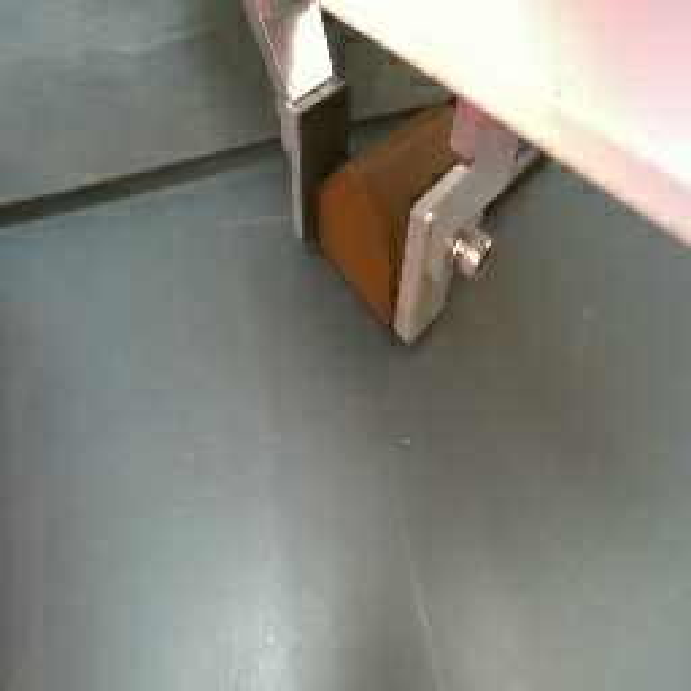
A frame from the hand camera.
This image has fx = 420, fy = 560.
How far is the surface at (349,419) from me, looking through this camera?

approximately 133mm

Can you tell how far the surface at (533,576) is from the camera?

approximately 111mm

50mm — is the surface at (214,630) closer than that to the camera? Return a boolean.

false

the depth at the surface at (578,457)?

approximately 123mm

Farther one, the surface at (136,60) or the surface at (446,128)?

the surface at (136,60)

